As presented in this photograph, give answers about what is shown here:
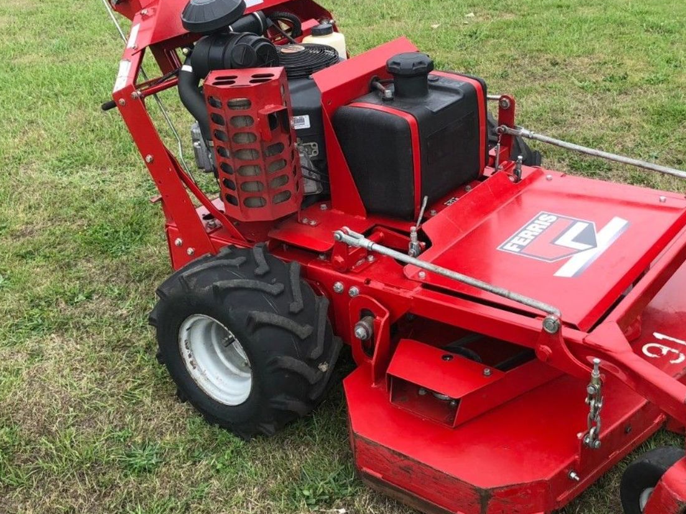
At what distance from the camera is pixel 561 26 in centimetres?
742

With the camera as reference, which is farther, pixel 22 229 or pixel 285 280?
pixel 22 229

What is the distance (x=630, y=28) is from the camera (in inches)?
284

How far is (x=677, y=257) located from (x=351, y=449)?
134 centimetres

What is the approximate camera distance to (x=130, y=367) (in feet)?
13.1

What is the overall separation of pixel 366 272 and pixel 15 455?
147 centimetres

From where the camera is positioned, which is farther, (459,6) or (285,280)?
(459,6)

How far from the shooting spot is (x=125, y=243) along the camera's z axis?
4.98 metres

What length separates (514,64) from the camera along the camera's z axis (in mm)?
6715

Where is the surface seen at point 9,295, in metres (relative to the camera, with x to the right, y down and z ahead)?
(-1.59, 0.18, 4.60)

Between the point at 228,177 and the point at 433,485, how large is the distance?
1299 mm

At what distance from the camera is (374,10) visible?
8.31m

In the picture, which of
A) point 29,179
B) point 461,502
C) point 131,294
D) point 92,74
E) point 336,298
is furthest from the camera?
point 92,74

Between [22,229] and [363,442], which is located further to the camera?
[22,229]

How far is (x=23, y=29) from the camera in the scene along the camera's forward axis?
884 cm

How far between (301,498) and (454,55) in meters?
4.56

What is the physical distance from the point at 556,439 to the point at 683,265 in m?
1.17

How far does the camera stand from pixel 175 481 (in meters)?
3.32

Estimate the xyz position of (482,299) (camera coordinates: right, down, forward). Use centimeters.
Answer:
(47, 14, 303)

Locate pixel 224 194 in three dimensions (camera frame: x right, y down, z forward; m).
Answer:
(-0.43, -0.23, 3.42)

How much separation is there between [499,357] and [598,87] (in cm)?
357

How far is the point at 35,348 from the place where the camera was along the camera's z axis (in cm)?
419

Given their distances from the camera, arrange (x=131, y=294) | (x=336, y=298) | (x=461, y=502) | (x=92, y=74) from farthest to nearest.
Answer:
(x=92, y=74), (x=131, y=294), (x=336, y=298), (x=461, y=502)
